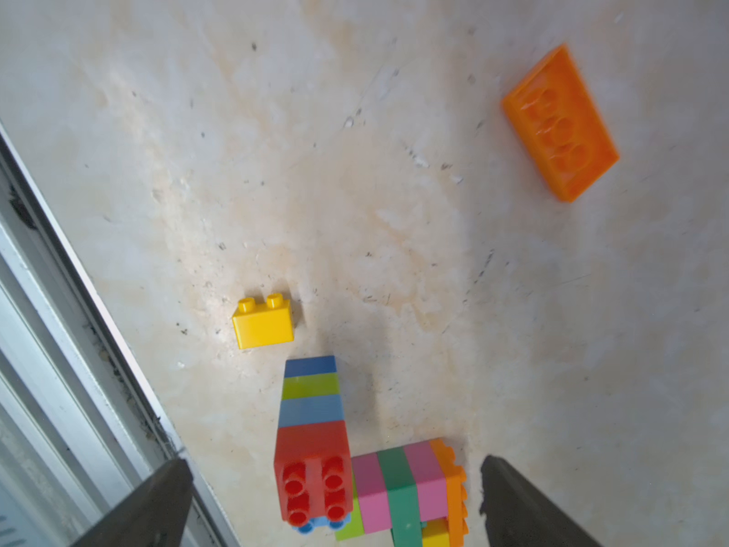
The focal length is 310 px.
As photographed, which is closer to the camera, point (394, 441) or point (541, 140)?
point (541, 140)

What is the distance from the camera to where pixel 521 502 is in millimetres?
73

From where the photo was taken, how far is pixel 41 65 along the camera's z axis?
13.0 cm

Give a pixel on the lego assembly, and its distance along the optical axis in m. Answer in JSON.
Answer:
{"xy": [403, 488], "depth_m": 0.190}

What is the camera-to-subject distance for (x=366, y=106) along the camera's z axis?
6.26 inches

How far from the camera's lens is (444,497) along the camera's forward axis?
0.644 feet

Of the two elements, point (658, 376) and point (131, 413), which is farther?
point (658, 376)

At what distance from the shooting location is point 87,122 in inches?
5.45

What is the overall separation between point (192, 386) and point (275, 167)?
0.135 m

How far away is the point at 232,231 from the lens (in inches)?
6.39

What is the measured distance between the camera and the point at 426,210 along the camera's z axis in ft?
0.584

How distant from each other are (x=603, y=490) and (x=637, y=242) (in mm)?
198

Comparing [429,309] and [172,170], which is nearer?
[172,170]

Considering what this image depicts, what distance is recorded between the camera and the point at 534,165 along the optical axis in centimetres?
18.2

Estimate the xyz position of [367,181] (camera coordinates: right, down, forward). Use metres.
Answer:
(0.001, -0.046, 0.168)

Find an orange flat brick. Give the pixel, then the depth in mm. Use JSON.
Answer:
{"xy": [562, 124], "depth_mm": 167}

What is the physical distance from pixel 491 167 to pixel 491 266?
0.053 meters

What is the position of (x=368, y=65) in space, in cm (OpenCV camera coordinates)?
(0.1, -9.4, 15.5)

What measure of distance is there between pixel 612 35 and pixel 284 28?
163 mm

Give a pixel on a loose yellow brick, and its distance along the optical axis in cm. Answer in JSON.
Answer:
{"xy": [264, 321], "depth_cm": 16.3}
